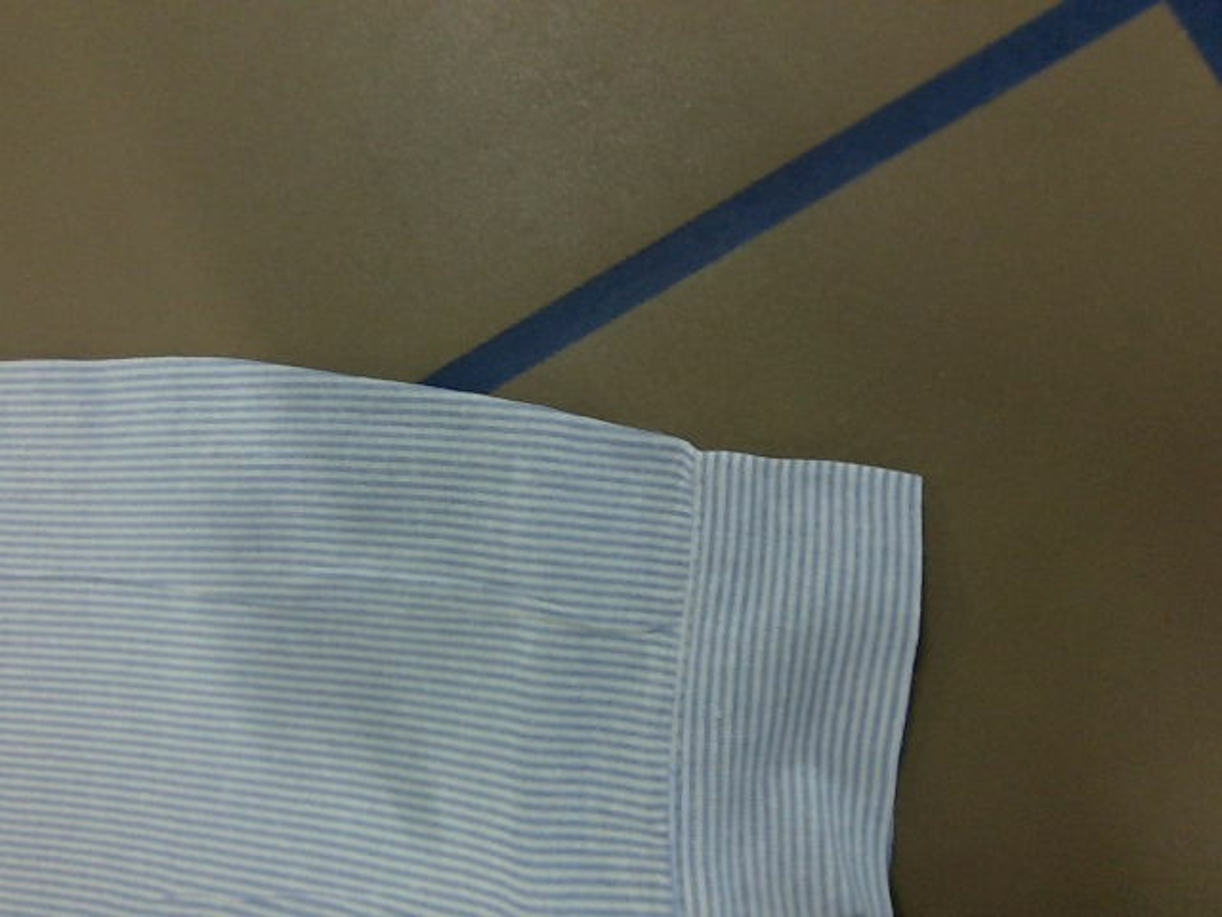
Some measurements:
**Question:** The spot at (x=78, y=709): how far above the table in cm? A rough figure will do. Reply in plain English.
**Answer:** Measured up from the table, the spot at (x=78, y=709) is at 0 centimetres.

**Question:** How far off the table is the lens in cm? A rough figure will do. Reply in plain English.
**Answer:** The camera is 18 centimetres above the table.

